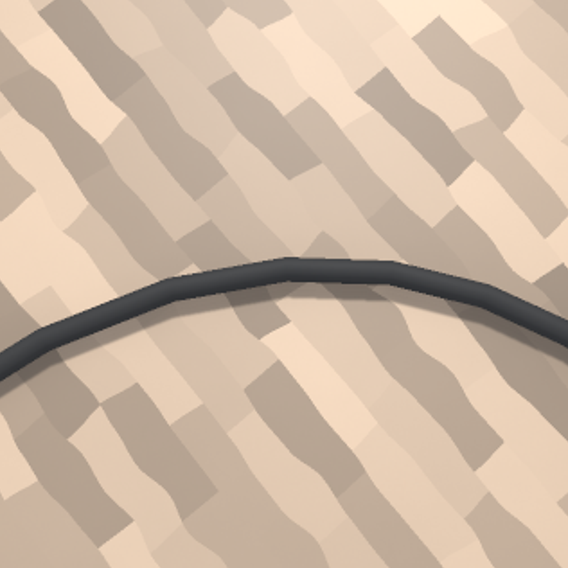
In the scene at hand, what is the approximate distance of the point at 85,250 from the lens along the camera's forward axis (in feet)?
0.669

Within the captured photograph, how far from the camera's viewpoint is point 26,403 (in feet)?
0.633

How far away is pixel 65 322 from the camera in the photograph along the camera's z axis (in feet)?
0.630

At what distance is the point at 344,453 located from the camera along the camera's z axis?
18.6cm

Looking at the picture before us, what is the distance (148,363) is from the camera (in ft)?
0.639

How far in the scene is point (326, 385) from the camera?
0.627ft

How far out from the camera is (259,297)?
0.198m

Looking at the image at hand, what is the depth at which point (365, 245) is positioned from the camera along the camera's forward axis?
0.201 m

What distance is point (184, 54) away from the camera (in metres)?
0.219

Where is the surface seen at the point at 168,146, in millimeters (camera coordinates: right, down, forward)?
(-33, -39, 211)
